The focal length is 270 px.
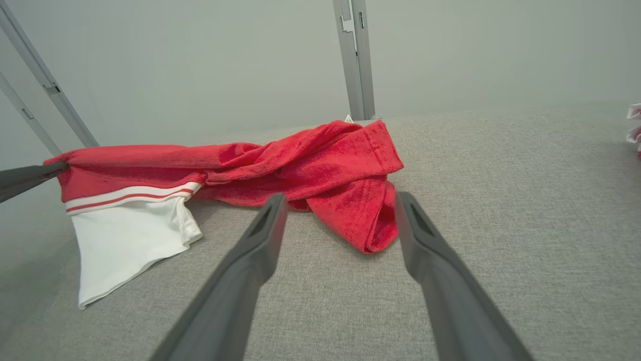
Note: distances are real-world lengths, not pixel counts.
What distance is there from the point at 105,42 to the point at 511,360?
110.5 cm

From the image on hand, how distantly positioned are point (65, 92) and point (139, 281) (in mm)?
1078

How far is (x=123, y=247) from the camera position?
278 mm

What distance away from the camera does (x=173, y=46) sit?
2.526 feet

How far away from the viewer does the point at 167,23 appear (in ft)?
2.414

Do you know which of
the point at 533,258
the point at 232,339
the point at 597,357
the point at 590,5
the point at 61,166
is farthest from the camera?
the point at 590,5

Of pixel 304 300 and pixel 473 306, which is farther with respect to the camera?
pixel 304 300

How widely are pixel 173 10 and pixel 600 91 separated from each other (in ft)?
3.633

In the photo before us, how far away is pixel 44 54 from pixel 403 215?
1.282 meters

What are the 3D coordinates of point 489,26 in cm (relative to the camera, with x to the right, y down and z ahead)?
(38.6, -35.4, 59.3)

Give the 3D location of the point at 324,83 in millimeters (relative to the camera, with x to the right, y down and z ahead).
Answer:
(12, -266, 745)

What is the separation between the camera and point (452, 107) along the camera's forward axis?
2.354 ft

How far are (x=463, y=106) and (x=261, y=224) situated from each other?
763mm

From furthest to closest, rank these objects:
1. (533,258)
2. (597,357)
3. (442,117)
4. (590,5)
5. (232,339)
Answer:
(590,5) > (442,117) > (533,258) > (597,357) > (232,339)

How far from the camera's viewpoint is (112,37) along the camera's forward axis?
0.789 m

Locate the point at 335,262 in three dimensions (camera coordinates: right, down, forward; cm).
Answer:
(1.2, 6.6, 21.8)

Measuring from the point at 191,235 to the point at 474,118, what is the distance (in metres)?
0.391

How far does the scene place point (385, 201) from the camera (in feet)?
0.740

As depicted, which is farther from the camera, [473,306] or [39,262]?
[39,262]

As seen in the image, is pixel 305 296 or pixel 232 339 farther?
pixel 305 296

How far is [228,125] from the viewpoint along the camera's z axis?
0.886 m

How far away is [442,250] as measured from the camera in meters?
0.077

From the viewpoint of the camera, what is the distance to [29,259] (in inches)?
12.59
